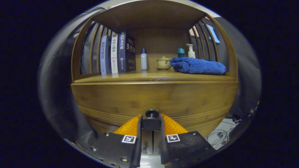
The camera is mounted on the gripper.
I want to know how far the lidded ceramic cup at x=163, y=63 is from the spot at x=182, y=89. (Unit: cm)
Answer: 26.9 centimetres
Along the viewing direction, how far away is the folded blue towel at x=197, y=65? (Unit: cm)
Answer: 17.0 centimetres
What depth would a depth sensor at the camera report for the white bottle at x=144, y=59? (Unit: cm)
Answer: 38.6 centimetres
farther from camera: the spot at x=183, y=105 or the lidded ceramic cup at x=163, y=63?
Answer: the lidded ceramic cup at x=163, y=63
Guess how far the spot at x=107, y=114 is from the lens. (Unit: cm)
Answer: 16.0 centimetres
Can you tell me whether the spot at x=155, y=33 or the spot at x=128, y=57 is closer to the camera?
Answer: the spot at x=128, y=57
